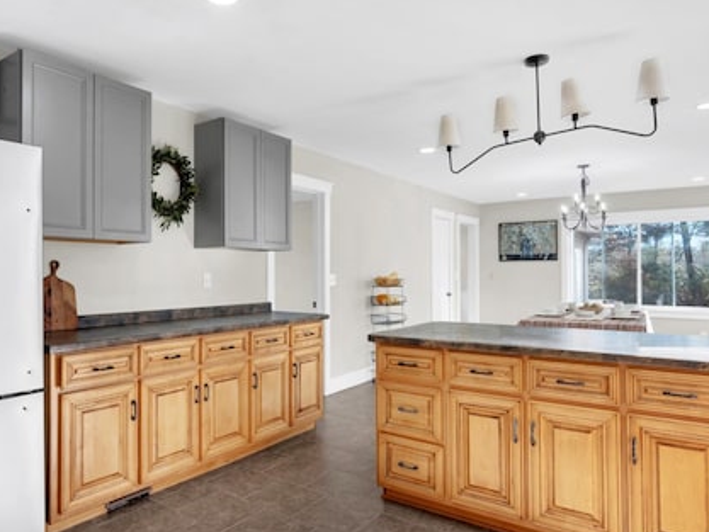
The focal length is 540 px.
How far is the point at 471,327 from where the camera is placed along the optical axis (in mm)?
3287

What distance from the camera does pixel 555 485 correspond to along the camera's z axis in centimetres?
249

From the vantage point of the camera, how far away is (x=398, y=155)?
568 cm

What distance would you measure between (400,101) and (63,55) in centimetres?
224

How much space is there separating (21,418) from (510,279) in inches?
327

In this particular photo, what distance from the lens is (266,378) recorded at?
12.2 ft

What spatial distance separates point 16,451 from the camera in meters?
2.05

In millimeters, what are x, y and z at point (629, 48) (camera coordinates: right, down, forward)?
(1494, -1193, 3227)

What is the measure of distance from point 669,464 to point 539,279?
710 cm

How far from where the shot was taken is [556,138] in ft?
17.0

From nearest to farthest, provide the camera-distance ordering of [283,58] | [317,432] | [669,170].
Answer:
[283,58]
[317,432]
[669,170]

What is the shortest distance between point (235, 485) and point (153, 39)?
2.57 metres

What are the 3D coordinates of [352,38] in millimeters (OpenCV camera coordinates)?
(-24, -1208, 2927)

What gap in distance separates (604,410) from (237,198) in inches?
108

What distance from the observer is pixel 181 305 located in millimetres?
3841

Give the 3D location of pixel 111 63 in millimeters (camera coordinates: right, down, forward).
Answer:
(-1431, -1186, 3042)

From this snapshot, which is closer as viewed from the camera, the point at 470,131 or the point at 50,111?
the point at 50,111

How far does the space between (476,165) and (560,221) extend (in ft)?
10.7

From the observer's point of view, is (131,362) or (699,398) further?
(131,362)

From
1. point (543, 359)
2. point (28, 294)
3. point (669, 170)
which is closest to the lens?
point (28, 294)

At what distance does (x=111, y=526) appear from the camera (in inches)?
98.9

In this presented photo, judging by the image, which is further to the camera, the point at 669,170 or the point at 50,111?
the point at 669,170

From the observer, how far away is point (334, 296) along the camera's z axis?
5521mm
